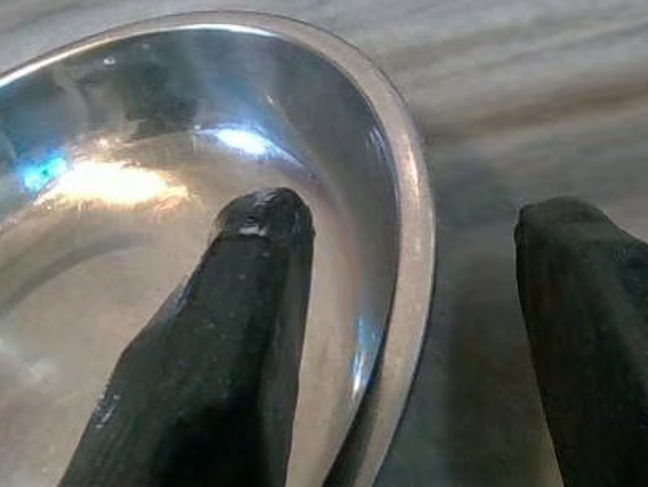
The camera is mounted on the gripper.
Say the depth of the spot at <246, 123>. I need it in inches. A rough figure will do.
Looking through the camera, the spot at <246, 123> is about 7 in away.
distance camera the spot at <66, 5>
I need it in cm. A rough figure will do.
From where the picture was taken, the spot at <66, 5> is about 26 cm away.
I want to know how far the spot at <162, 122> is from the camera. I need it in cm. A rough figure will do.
From the viewpoint of this photo, the spot at <162, 122> is 18 cm away.
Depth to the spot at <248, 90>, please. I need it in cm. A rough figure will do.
Relative to the camera, the spot at <248, 90> sits at a depth of 16 cm.
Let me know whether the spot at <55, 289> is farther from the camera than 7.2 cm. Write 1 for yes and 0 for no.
1
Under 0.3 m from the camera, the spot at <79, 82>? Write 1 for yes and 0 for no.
1
